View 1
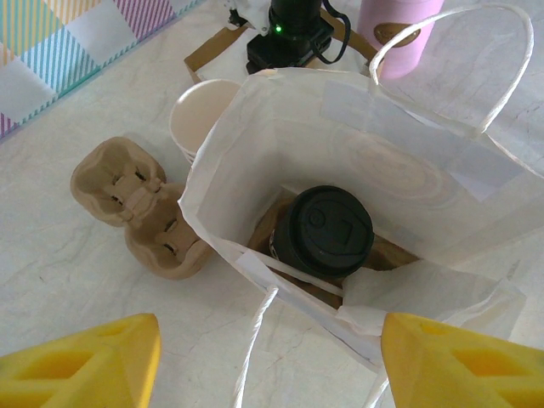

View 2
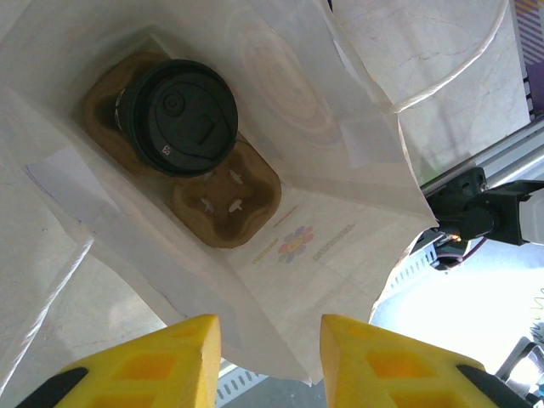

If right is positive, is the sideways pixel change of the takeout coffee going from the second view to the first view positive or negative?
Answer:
positive
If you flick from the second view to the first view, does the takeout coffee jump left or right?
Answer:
right
